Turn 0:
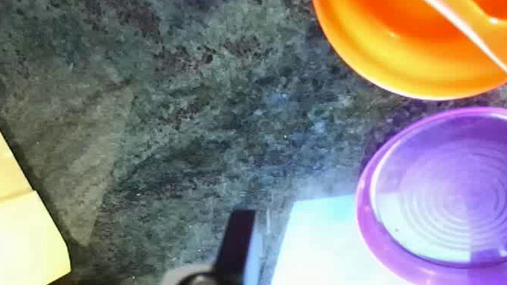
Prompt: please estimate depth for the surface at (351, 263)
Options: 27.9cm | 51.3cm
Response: 51.3cm

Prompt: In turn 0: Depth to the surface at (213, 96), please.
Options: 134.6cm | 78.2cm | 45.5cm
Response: 45.5cm

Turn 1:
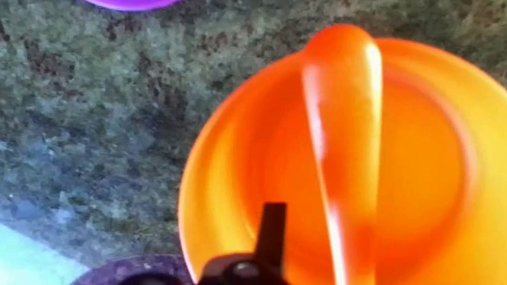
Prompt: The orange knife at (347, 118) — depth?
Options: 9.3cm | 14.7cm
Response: 14.7cm

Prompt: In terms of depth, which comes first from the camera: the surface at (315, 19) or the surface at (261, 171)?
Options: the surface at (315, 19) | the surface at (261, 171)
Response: the surface at (261, 171)

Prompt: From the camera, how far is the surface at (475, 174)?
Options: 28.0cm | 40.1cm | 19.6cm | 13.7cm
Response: 19.6cm

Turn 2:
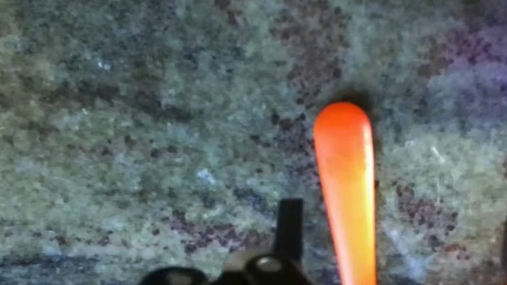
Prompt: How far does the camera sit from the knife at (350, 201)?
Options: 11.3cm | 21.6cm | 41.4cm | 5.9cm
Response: 21.6cm

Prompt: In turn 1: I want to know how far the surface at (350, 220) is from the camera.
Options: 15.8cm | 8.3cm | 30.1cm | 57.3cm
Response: 15.8cm

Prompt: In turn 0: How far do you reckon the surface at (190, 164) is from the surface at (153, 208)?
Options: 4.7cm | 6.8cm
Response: 6.8cm

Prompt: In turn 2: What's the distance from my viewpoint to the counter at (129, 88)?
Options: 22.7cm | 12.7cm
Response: 22.7cm

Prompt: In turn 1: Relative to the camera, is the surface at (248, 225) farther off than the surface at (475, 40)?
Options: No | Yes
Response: No

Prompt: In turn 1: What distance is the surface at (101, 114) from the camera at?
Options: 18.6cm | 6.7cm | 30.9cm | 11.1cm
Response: 30.9cm

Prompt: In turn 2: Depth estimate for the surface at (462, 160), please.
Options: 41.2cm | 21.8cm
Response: 21.8cm

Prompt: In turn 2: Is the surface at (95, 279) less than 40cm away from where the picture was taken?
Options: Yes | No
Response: Yes

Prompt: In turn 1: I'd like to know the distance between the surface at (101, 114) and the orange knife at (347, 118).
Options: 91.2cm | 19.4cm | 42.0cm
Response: 19.4cm

